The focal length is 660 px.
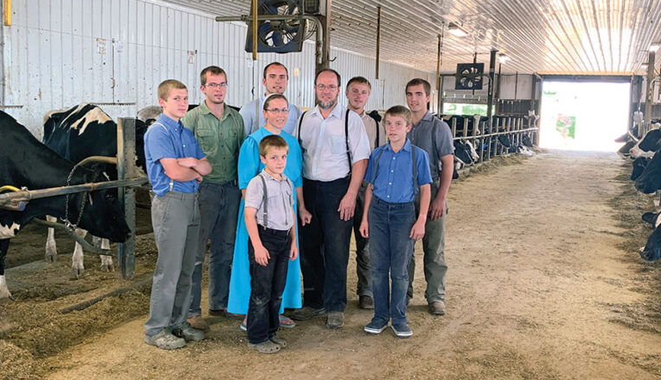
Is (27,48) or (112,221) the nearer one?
(112,221)

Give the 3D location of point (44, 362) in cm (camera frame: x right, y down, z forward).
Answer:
(-185, 111, 423)

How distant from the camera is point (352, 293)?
19.9 ft

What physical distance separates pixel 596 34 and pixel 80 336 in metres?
16.8

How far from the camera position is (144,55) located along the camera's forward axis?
12002mm

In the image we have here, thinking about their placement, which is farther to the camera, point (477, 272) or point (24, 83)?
point (24, 83)

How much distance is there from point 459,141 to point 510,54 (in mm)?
6760

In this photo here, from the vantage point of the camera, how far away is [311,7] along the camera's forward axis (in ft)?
27.2

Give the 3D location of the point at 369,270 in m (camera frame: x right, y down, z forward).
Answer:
(0.34, 0.70, 5.74)

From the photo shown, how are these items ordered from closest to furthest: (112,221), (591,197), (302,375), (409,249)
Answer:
(302,375)
(409,249)
(112,221)
(591,197)

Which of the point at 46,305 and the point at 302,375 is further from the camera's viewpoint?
the point at 46,305

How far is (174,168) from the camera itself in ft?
13.9

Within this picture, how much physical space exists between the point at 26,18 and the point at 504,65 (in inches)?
887

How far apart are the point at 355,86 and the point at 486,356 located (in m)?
2.18

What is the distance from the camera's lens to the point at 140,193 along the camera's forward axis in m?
11.4

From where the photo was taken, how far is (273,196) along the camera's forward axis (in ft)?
14.5

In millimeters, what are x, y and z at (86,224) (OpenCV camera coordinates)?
(-2212, 312, 5944)

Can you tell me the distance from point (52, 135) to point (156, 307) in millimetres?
4844

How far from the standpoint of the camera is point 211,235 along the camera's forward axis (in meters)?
4.92

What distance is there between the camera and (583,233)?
9.47 m

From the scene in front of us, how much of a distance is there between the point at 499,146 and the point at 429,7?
1309 centimetres

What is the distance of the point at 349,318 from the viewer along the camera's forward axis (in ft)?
17.3

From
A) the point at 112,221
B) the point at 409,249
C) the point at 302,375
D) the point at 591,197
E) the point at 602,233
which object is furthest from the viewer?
the point at 591,197
